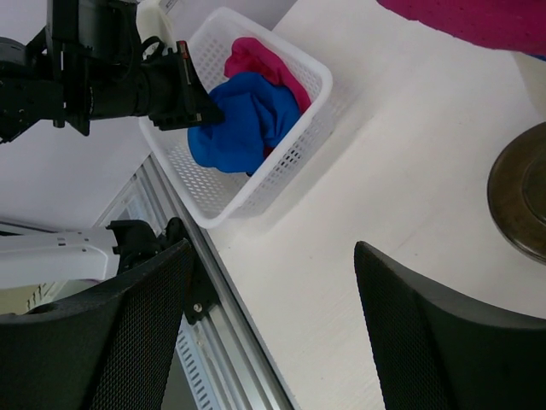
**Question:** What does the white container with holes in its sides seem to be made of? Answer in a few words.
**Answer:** White plastic

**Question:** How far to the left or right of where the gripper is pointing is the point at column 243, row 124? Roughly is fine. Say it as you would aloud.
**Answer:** left by five centimetres

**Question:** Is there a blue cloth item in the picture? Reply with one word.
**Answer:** Yes

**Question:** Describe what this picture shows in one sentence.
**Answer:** A robot arm with a black gripper reaches into a white basket holding blue and dark pink fabric on a white table, with a round dark object off to the right and another gripper's black fingers in the foreground.

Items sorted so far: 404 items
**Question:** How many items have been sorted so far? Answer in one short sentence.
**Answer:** So far, 404 items have been sorted.

